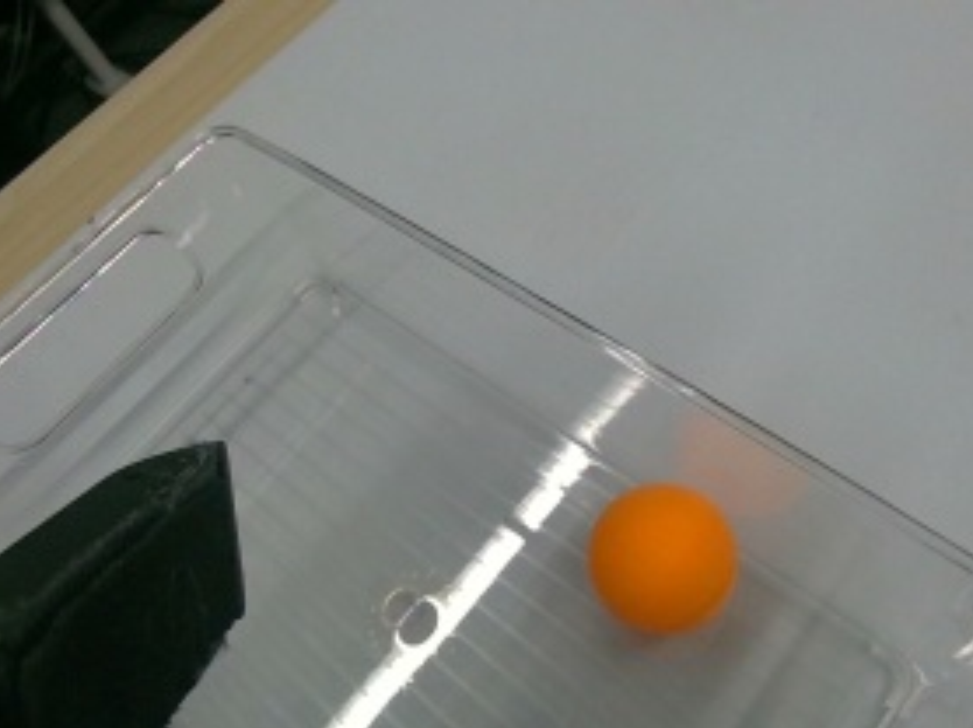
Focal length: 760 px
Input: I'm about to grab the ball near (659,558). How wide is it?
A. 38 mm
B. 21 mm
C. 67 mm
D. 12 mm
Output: A.
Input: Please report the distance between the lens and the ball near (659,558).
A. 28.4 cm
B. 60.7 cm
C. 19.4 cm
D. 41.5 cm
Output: C.
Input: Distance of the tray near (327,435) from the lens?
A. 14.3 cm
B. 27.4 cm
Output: B.
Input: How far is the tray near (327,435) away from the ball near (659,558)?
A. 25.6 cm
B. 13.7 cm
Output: B.
